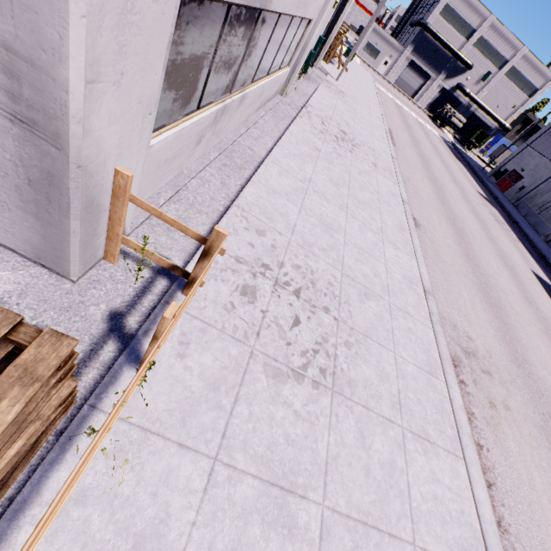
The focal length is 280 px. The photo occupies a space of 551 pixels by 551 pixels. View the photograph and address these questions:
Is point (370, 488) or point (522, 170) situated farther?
point (522, 170)

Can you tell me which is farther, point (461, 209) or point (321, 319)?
point (461, 209)

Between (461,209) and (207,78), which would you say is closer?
(207,78)

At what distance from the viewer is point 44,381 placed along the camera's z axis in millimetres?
1414

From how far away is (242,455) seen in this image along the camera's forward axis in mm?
2727

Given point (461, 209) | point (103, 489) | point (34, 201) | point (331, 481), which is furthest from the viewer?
point (461, 209)

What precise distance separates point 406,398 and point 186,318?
143 inches

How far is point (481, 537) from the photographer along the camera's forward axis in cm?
355

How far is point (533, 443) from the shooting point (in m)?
5.87

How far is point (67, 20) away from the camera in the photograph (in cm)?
142

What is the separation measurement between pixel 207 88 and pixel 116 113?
112 inches

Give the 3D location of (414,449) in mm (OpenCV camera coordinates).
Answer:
(1939, 2431, 3842)

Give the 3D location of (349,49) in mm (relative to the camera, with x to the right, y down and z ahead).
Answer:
(9034, -27737, 33812)

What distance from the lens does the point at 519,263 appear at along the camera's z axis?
52.0ft

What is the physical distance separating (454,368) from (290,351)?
431 cm

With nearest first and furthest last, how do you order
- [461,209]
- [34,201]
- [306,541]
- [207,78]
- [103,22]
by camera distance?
[103,22], [34,201], [306,541], [207,78], [461,209]

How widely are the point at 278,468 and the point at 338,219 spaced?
18.1 feet

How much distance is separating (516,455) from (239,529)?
19.4ft

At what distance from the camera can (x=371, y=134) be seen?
1493cm

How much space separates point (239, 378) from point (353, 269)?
11.8 feet

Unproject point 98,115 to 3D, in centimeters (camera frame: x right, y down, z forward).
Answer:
(-123, -111, 192)

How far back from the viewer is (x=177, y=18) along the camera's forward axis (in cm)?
272

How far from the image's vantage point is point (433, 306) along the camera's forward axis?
665 cm
